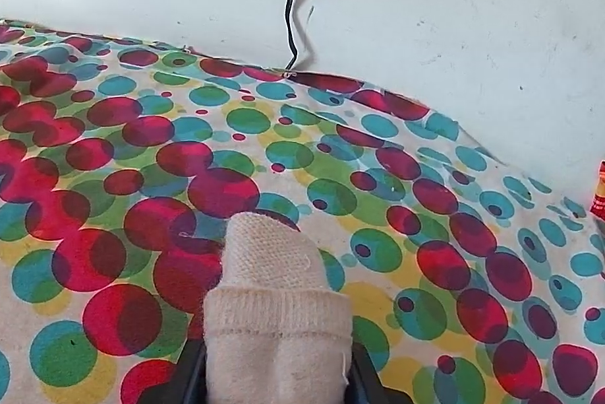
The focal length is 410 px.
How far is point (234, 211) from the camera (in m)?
0.174
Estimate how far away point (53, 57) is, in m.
0.229
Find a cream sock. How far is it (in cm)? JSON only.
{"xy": [277, 333], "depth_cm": 10.1}
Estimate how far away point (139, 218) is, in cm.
16.2
